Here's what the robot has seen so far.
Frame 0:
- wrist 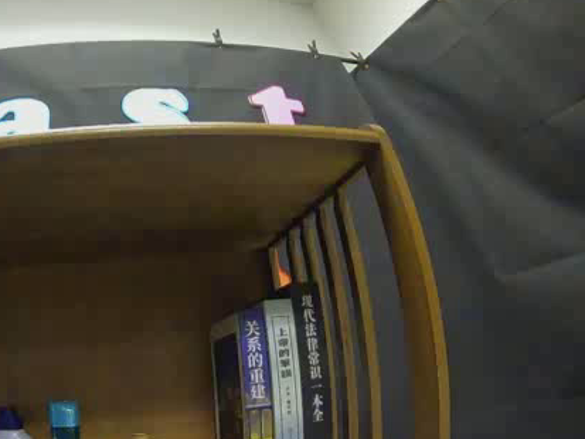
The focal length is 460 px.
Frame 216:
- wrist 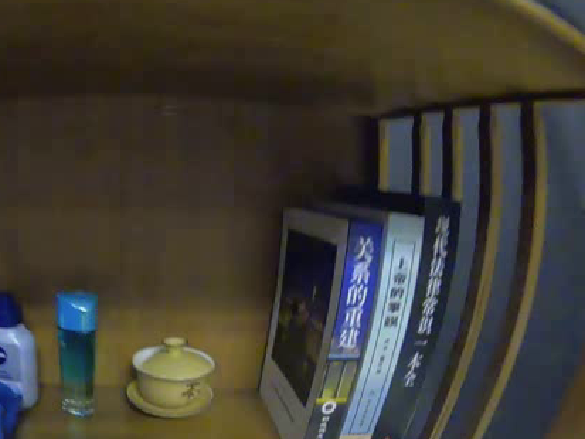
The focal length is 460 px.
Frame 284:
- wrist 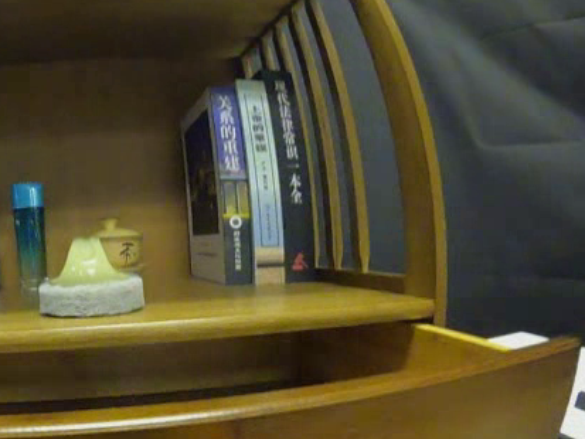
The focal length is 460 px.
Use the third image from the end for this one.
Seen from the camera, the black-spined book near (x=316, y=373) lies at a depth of 518 millimeters.
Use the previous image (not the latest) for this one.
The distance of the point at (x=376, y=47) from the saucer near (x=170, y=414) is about 421 millimeters.
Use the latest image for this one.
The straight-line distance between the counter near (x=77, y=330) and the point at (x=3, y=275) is 360 millimeters.
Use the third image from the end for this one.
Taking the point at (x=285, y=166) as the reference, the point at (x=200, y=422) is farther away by 131 millimeters.
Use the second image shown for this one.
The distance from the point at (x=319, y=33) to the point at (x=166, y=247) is 317 millimeters.
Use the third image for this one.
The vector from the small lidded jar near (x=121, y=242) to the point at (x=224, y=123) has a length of 203 millimeters.
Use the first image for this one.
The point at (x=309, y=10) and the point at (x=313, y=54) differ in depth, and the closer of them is the point at (x=313, y=54).
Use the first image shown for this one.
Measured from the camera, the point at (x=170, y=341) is 642 millimeters away.
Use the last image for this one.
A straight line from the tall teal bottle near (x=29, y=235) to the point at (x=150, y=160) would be 224 millimeters long.
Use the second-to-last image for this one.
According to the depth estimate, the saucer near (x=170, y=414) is 416 millimeters from the camera.
